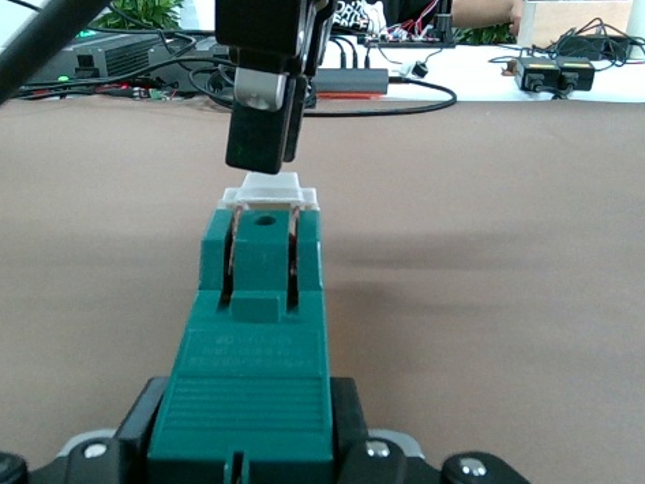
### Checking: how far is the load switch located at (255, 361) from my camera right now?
Roughly 15 cm.

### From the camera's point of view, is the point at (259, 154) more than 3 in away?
yes

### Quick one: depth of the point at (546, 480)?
Roughly 15 cm from the viewpoint.

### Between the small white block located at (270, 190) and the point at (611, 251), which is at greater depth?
I'd go with the point at (611, 251).

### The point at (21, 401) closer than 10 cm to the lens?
no

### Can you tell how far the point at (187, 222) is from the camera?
Its depth is about 31 cm.

